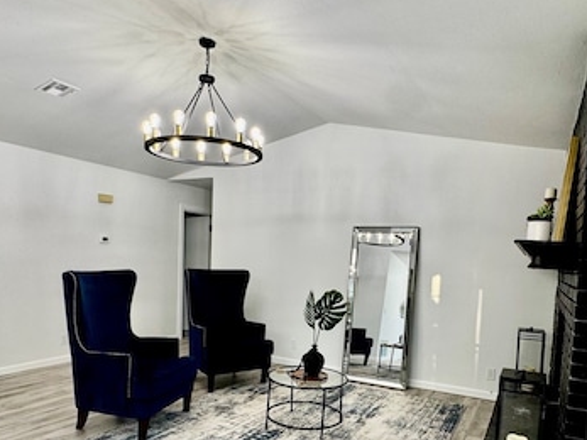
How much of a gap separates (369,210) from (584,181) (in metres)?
2.87

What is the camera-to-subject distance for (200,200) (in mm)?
7327

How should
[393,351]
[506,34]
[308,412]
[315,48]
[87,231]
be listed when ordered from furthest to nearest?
[87,231]
[393,351]
[308,412]
[315,48]
[506,34]

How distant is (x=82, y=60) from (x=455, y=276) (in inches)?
143

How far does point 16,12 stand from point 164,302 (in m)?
4.43

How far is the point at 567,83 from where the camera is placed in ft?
8.97

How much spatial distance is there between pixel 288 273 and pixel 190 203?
95.3 inches

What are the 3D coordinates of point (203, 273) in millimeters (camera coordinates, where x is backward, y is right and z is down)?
(-4732, -904, 576)

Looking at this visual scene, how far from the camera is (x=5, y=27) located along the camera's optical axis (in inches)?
119

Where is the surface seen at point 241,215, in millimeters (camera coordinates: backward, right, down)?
(-5866, -636, -11)

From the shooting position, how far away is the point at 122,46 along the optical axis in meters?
3.30

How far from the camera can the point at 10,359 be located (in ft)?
15.8

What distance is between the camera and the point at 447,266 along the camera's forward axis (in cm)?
452

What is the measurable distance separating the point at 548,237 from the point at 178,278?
5207 mm

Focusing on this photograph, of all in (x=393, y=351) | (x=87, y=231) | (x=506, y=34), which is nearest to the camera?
(x=506, y=34)

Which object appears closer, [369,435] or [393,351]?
[369,435]

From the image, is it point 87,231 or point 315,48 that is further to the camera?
point 87,231

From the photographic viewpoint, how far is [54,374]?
481cm

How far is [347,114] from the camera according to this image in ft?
15.2

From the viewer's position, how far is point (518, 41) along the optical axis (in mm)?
2346

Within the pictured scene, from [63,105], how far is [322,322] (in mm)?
2891

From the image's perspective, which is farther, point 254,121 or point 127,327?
point 254,121

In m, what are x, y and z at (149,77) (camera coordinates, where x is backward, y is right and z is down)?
(-3.80, -1.09, -1.06)
